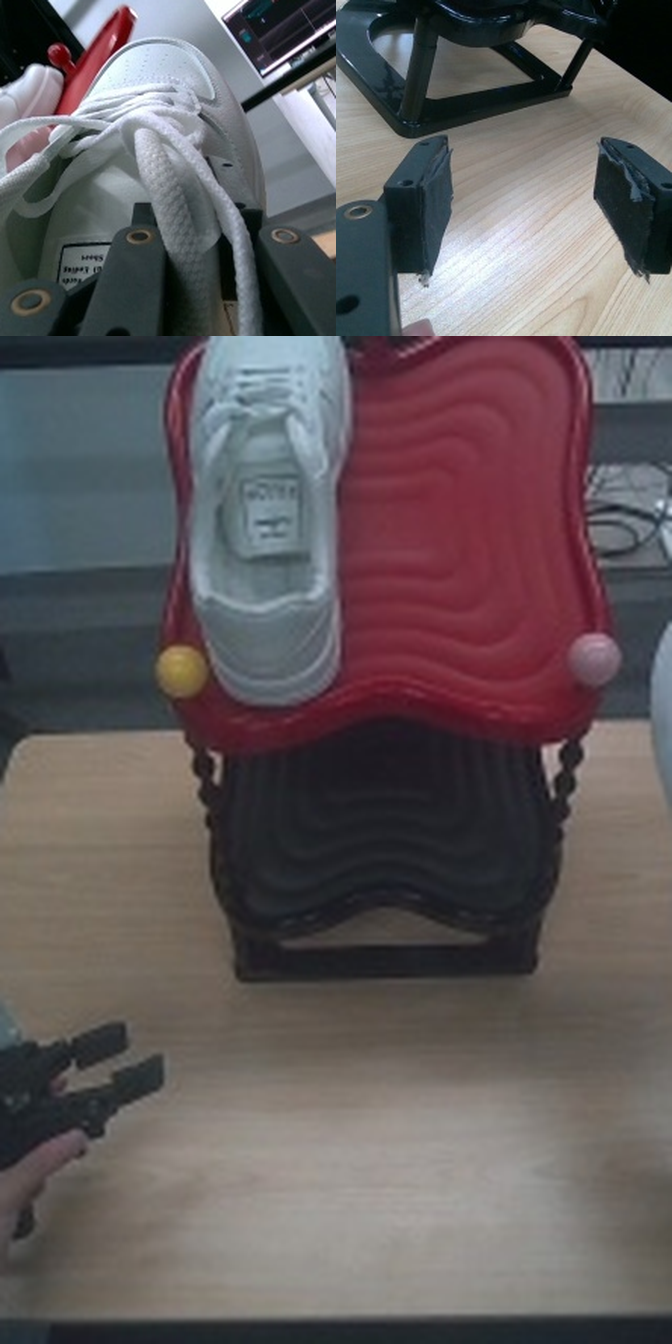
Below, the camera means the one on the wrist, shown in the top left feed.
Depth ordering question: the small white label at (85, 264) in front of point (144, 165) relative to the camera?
No
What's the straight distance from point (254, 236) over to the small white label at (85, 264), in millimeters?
60 millimeters
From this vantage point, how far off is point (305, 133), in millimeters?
1761 millimeters
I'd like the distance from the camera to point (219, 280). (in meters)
0.077 meters
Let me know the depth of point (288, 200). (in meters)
1.869 meters
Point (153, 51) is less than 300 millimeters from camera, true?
Yes
